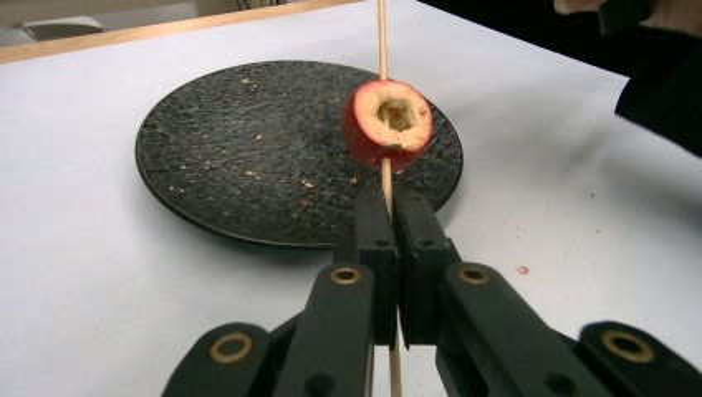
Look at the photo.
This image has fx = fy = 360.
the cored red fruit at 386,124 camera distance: 3.8 in
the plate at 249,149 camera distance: 9.3 in
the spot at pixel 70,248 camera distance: 7.1 in
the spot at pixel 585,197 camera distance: 9.9 in
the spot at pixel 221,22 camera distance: 17.4 in
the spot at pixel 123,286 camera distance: 6.6 in
